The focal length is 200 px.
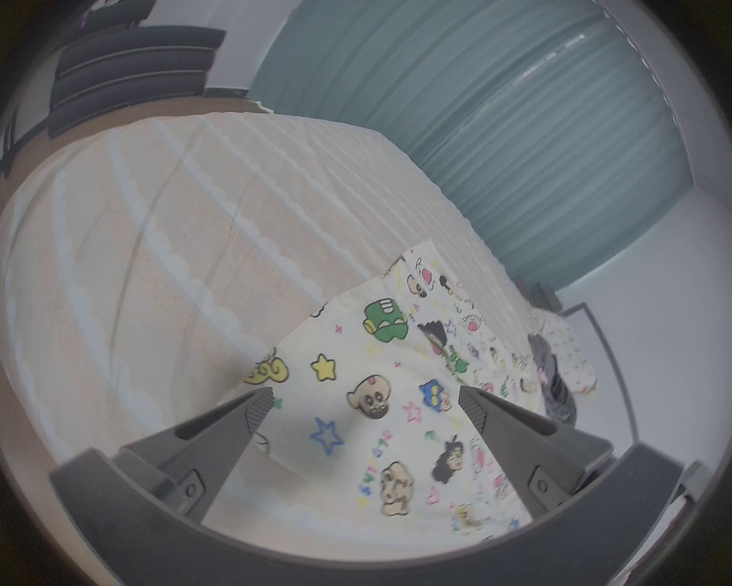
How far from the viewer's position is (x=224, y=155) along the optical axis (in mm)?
188

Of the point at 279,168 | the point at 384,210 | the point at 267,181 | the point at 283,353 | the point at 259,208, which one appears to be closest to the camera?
the point at 283,353

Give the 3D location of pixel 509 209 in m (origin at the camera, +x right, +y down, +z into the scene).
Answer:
(1.064, -0.613, 1.185)

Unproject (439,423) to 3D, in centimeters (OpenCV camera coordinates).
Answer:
(8.1, 14.2, 18.3)

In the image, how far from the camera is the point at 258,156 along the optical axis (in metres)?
0.228

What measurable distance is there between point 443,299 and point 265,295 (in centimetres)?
27.7

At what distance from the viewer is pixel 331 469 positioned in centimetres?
10.4

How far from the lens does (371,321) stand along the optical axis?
0.198 meters

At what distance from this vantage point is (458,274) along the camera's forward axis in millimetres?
463

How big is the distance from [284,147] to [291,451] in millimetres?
405

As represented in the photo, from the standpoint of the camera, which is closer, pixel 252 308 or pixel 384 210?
pixel 252 308

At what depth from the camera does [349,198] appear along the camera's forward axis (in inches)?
12.38

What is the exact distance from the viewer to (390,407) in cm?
15.9

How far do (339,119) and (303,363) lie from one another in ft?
5.438

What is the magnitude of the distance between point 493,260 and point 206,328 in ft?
4.157

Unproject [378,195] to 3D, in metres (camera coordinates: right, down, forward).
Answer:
(0.030, -0.209, 0.398)

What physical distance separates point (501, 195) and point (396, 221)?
1.315 meters

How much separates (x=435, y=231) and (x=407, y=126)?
3.598 ft

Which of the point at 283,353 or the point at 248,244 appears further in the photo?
the point at 248,244

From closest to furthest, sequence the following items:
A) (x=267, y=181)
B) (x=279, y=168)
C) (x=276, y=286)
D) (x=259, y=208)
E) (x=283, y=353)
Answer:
1. (x=283, y=353)
2. (x=276, y=286)
3. (x=259, y=208)
4. (x=267, y=181)
5. (x=279, y=168)

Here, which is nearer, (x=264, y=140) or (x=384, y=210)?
(x=264, y=140)

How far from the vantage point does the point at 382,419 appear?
14.8 cm

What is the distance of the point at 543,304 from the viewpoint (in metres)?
1.359
